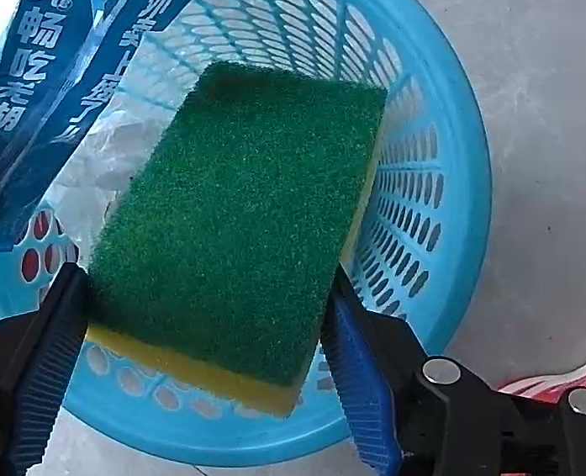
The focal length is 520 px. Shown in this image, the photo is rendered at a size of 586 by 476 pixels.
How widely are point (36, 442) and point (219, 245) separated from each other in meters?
0.059

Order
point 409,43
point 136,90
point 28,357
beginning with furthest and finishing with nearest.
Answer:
1. point 136,90
2. point 409,43
3. point 28,357

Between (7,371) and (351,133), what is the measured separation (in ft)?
0.317

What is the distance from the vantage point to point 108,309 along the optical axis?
11.1 centimetres

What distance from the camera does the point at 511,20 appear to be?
428 millimetres

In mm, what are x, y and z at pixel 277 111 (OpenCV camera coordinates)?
(-4, -33, 133)

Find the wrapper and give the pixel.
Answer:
[68, 19]

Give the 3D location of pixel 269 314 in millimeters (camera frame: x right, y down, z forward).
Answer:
(-5, 16, 110)

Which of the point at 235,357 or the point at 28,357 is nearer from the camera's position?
the point at 28,357

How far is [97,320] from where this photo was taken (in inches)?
4.32

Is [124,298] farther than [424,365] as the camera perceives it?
Yes

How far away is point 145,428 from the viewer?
0.245 meters

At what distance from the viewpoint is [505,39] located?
0.431 meters

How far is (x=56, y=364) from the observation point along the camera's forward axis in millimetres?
90

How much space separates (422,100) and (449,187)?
44mm

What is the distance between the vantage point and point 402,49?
0.722ft

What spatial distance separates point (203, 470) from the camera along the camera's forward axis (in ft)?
1.714

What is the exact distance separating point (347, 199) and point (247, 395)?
0.050 meters
